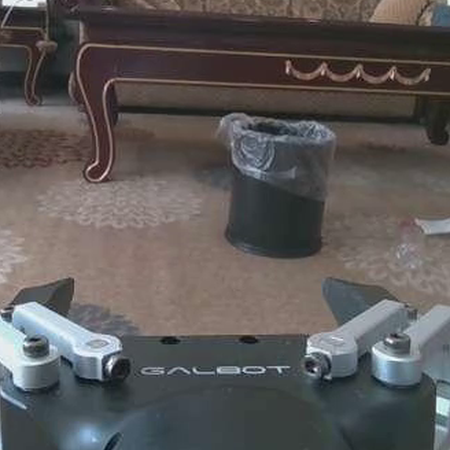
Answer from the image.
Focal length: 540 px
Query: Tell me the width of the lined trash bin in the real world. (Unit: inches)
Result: About 7.9 inches across.
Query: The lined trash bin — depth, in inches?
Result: Estimated at 43.9 inches.
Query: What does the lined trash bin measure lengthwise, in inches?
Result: Around 12.6 inches long.
